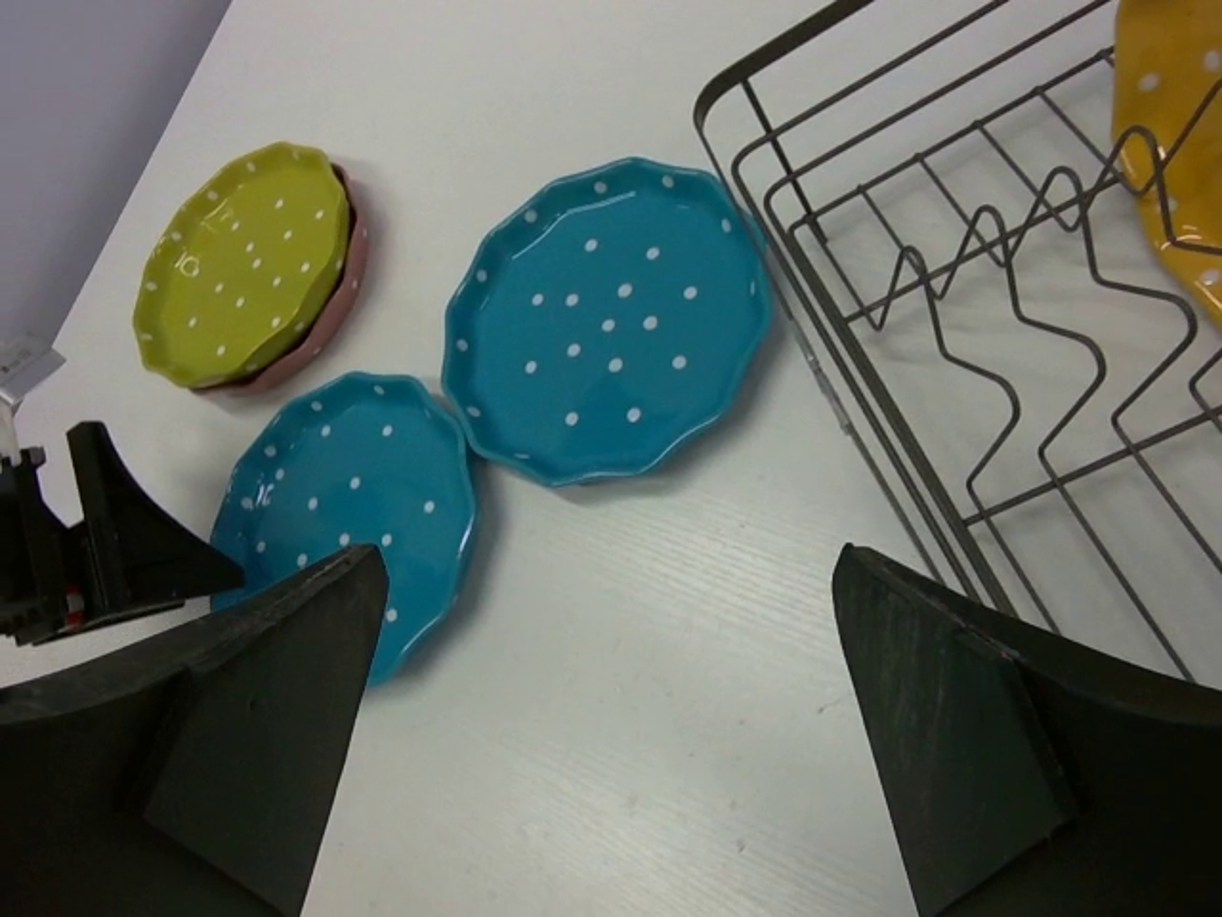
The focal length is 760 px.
Would a 10 cm slot accommodate the plate at (608, 314) widthwise? Write 1 for yes and 0 for no.
0
farther from camera: the rack at (1024, 371) or the plate at (608, 314)?
The plate.
Based on this photo, what's the distance between the plate at (608, 314) and the rack at (1024, 371) (centimetres)?
21.1 cm.
